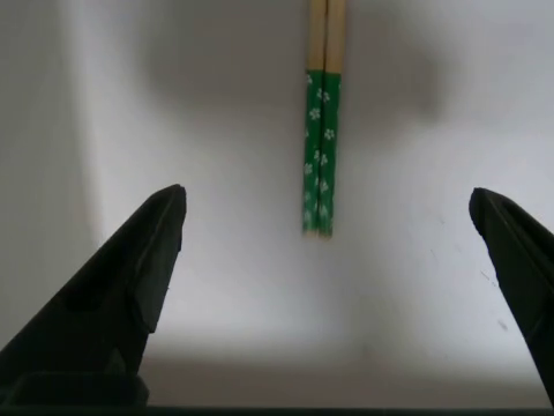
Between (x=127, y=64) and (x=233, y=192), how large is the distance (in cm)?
7.2

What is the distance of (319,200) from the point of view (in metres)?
0.179

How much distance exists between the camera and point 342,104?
0.168 meters

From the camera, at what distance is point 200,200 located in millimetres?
187

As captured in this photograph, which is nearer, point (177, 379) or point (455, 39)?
point (455, 39)

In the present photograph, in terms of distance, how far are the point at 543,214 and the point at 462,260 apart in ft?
0.143

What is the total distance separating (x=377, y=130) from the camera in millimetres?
169

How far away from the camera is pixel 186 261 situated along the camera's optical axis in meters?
0.200

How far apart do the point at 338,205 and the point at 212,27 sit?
0.317 feet

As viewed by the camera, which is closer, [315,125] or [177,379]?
[315,125]

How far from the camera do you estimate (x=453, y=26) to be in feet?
0.500

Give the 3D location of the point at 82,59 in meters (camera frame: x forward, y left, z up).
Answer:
(0.165, 0.083, 0.063)

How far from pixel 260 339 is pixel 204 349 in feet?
0.110

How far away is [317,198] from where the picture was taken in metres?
0.179

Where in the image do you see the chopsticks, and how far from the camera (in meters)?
(322, 127), 0.168 meters

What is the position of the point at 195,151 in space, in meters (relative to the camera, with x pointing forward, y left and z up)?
(0.179, 0.038, 0.026)

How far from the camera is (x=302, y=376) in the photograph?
21.7 centimetres
